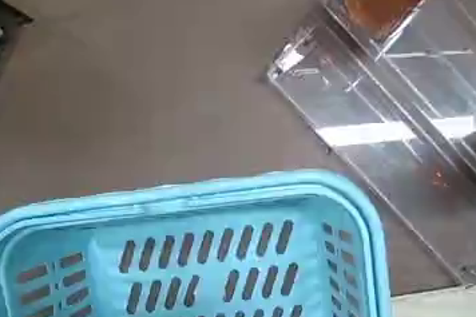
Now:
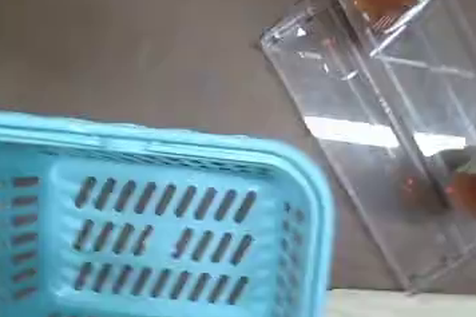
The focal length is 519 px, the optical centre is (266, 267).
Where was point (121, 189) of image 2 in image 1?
[161, 246]
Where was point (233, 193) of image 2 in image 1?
[270, 226]
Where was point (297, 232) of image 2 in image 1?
[344, 250]
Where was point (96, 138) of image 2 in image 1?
[135, 206]
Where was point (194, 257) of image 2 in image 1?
[245, 296]
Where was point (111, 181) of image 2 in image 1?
[150, 240]
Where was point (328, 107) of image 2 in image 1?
[344, 122]
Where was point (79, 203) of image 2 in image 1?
[124, 269]
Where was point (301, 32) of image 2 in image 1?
[301, 56]
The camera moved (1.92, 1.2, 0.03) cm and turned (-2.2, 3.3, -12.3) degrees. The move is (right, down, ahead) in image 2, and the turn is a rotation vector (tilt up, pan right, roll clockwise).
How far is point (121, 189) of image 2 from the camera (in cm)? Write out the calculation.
Match in image 1: (161, 246)
Lens distortion: small
With the camera's turn undone = (161, 246) rotated by (2.2, -3.3, 12.3) degrees = (139, 200)
Parallax in x = 139 - 121 = 18 px
Pixels from centre = 139 - 266 = -127 px
Depth = (focal length * move right - pixels from centre * move ahead) / parallax = (519 * 1.92 - (-127) * 0.03) / 18 = (996.48 - (-3.81)) / 18 = 1000.29 / 18 = 55.6 cm
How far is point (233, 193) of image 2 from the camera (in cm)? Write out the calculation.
Match in image 1: (270, 226)
Lens distortion: small
With the camera's turn undone = (270, 226) rotated by (2.2, -3.3, 12.3) degrees = (251, 205)
Parallax in x = 251 - 233 = 18 px
Pixels from centre = 251 - 266 = -15 px
Depth = (focal length * move right - pixels from centre * move ahead) / parallax = (519 * 1.92 - (-15) * 0.03) / 18 = (996.48 - (-0.45)) / 18 = 996.93 / 18 = 55.4 cm
